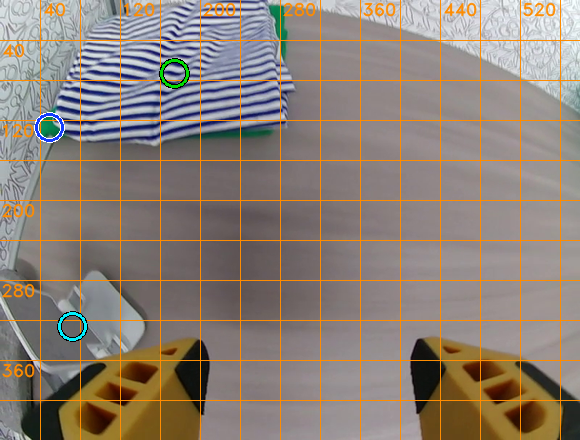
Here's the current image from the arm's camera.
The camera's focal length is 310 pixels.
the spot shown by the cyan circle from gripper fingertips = 0.18 m
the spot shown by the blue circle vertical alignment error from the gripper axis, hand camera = 0.06 m up
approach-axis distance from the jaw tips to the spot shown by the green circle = 0.23 m
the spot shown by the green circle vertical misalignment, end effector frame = 0.09 m up
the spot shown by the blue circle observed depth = 0.22 m
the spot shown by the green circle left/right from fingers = 0.12 m left
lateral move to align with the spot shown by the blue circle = 0.26 m left
